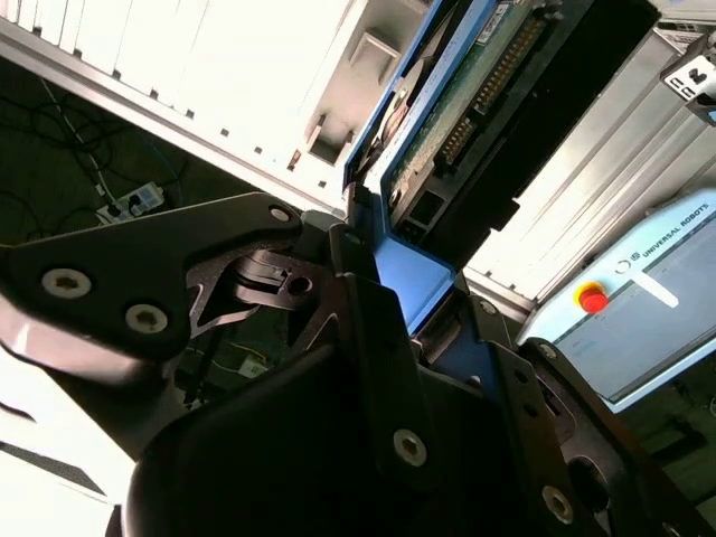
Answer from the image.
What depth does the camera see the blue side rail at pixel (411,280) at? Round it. It's about 13 centimeters away.
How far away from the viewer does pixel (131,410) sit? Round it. Looks like 7 centimeters.
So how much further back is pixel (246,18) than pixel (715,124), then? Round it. About 8 centimeters further away.
